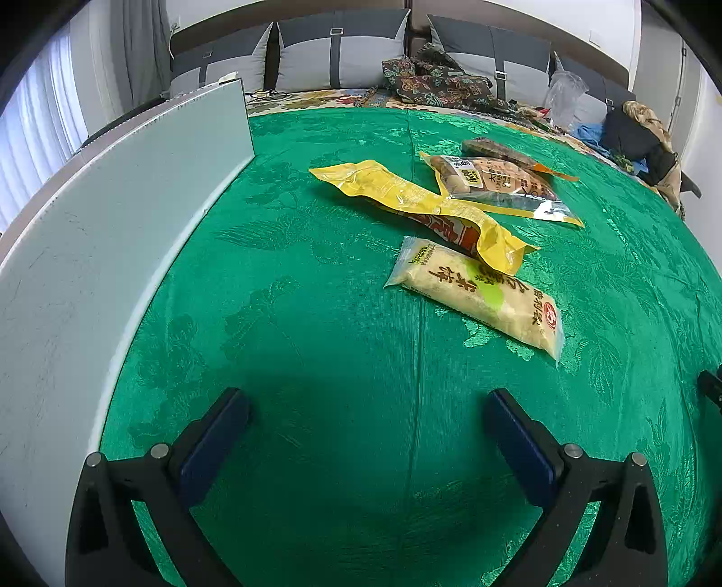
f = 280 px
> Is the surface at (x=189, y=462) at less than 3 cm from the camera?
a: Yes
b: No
b
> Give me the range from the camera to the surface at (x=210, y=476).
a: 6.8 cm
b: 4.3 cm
a
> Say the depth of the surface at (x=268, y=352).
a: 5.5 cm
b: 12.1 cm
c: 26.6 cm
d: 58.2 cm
b
